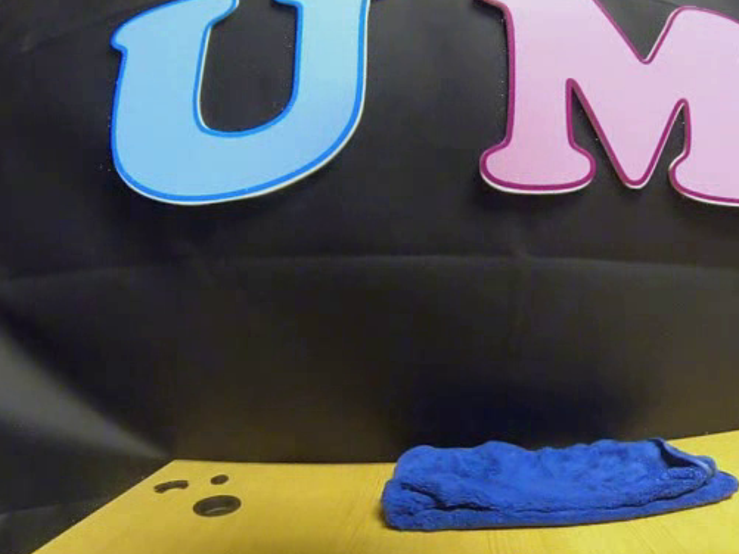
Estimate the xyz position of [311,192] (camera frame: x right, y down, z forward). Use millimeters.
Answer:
(-61, -100, 478)

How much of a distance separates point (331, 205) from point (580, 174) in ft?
0.845

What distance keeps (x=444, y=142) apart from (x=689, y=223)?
0.947 ft

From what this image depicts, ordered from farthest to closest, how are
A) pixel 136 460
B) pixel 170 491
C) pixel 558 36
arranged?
pixel 136 460 > pixel 170 491 > pixel 558 36

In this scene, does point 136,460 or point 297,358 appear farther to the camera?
point 136,460

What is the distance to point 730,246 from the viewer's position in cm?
43.4

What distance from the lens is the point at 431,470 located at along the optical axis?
46.1 centimetres

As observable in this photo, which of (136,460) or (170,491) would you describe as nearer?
(170,491)

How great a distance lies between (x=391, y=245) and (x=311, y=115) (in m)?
0.175

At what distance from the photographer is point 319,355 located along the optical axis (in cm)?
51.3

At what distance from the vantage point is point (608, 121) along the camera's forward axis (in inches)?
17.11

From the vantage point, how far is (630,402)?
0.481m

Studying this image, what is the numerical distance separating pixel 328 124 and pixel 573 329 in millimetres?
357

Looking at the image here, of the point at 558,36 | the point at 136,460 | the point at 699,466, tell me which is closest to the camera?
the point at 699,466

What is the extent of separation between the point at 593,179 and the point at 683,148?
4.78 inches

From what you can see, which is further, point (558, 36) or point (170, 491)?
point (170, 491)

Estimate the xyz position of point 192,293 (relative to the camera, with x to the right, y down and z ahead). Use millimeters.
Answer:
(-201, 14, 509)

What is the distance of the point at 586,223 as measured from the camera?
45.6cm

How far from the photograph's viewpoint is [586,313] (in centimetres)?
47.0

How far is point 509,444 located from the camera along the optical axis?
1.672ft

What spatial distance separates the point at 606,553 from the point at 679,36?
636 millimetres

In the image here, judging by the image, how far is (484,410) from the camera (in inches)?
19.84

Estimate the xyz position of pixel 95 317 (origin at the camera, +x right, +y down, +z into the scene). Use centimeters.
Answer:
(-34.6, 3.9, 52.1)
